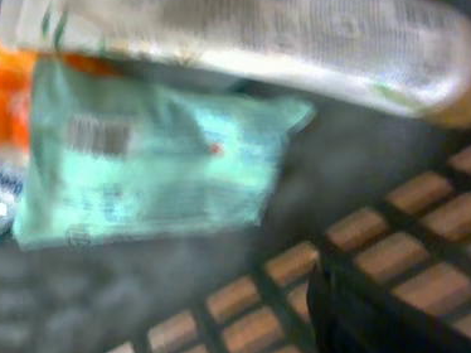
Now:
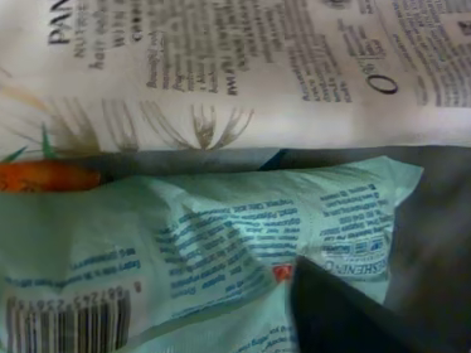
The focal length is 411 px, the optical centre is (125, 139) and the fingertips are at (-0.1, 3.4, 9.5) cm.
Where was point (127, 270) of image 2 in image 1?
[132, 119]
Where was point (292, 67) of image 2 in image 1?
[240, 28]
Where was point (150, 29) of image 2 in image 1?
out of view
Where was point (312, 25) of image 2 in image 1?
[259, 7]
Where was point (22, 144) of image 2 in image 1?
[90, 45]
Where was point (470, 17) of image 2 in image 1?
[349, 20]
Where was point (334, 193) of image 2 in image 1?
[257, 111]
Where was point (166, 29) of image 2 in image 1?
out of view
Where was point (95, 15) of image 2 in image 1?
out of view
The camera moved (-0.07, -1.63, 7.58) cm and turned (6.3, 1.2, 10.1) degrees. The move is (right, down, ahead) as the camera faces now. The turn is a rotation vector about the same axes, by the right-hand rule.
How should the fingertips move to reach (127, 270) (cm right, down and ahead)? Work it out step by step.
In image 1: (132, 119)
Lens distortion: small
Without the rotation = (132, 119) rotated by (-6.3, -1.2, -10.1) degrees = (124, 164)
Disparity in y = 164 - 270 = -106 px
Pixels from centre = 164 - 139 = 25 px
Depth = (focal length · move down - pixels from centre · move ahead) / disparity = (411 · (-1.63) - 25 · 7.58) / (-106) = (-669.93 - 189.5) / (-106) = -859.43 / (-106) = 8.1 cm
Right of the camera = (x - centre x) · depth / focal length = (127 - 125) · 8.1 / 411 = 0.0 cm
Down from the camera = (y - centre y) · depth / focal length = (270 - 139) · 8.1 / 411 = 2.6 cm
Offset = (right, down, depth) - fingertips = (0.0, 2.6, 8.1) - (-0.1, 3.4, 9.5) = (0.1, -0.8, -1.4) cm
Between the fingers? maybe
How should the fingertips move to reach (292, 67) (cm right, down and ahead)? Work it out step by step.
In image 1: (240, 28)
Lens distortion: small
Without the rotation = (240, 28) rotated by (-6.3, -1.2, -10.1) degrees = (211, 59)
Disparity in x = 211 - 292 = -81 px
Pixels from centre = 211 - 125 = 86 px
Depth = (focal length · move right - pixels from centre · move ahead) / disparity = (411 · (-0.07) - 86 · 7.58) / (-81) = (-28.77 - 651.88) / (-81) = -680.65 / (-81) = 8.4 cm
Right of the camera = (x - centre x) · depth / focal length = (292 - 125) · 8.4 / 411 = 3.4 cm
Down from the camera = (y - centre y) · depth / focal length = (67 - 139) · 8.4 / 411 = -1.5 cm
Offset = (right, down, depth) - fingertips = (3.4, -1.5, 8.4) - (-0.1, 3.4, 9.5) = (3.5, -4.9, -1.1) cm
Between the fingers? no
